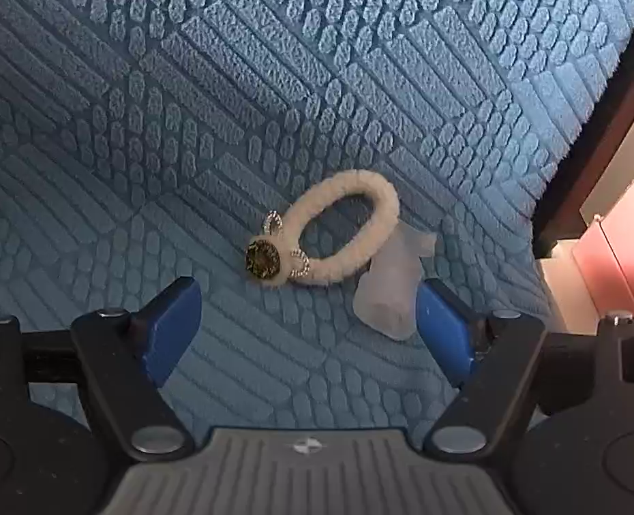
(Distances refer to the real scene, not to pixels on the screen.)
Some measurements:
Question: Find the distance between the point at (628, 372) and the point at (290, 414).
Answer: about 15.4 cm

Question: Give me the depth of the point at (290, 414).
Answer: about 21.4 cm

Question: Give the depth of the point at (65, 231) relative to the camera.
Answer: about 23.4 cm

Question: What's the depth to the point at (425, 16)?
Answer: about 20.3 cm

